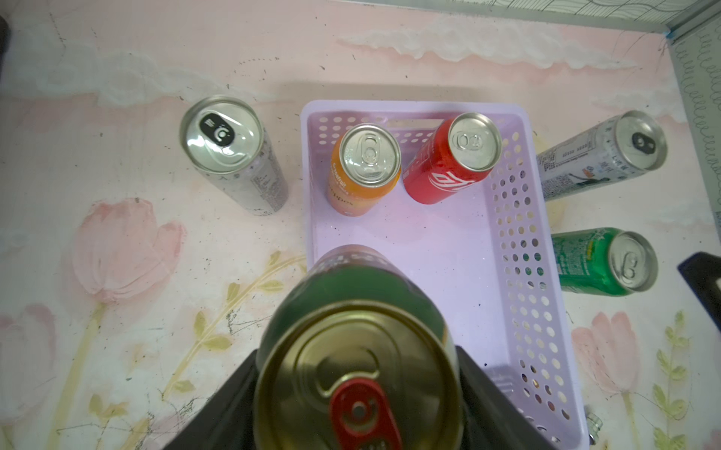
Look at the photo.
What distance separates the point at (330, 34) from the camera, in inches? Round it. about 14 inches
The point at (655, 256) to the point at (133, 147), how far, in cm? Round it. about 57 centimeters
